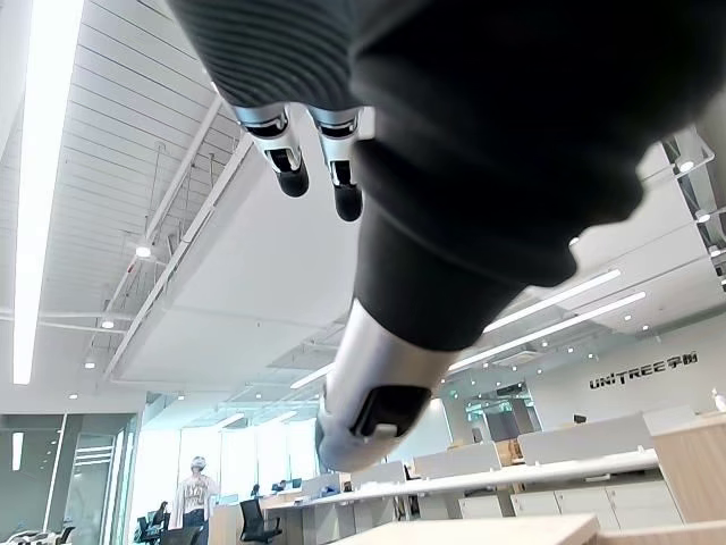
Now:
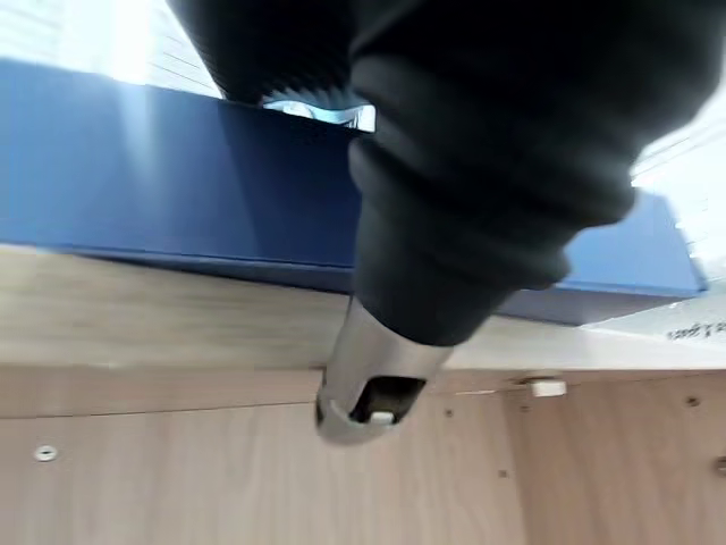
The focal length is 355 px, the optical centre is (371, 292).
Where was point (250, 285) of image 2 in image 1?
out of view
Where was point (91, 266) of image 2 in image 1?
out of view
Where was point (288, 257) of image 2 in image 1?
out of view
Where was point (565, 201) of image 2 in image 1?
on the gripper
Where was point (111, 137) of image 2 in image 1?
out of view
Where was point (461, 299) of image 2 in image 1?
on the gripper
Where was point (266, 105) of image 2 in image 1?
moved
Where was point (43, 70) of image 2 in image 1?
out of view
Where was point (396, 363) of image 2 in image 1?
moved
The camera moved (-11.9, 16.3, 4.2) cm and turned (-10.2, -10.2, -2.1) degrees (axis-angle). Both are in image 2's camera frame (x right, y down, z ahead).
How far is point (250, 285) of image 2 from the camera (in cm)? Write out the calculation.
In image 1: out of view, so can't triangulate
Depth by eye ~ 10.6 cm
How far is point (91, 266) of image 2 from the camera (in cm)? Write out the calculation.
In image 1: out of view, so can't triangulate
Depth by eye ~ 9.4 cm
